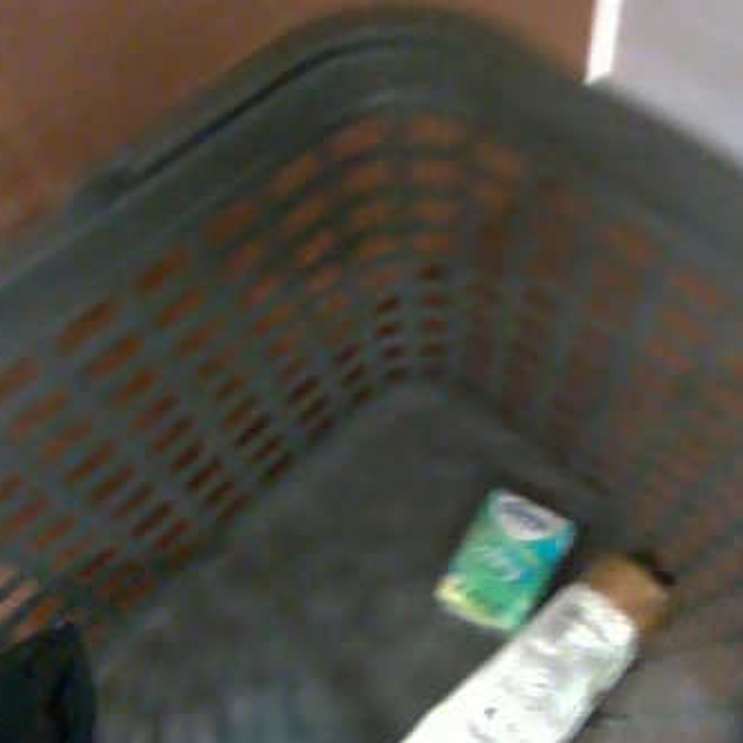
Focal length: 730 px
For a person standing where the camera is and facing the same way, which hand, right or left, is farther from the green pack?
left

With the camera held level facing north, which way from centre lies the green pack, west or east?
east

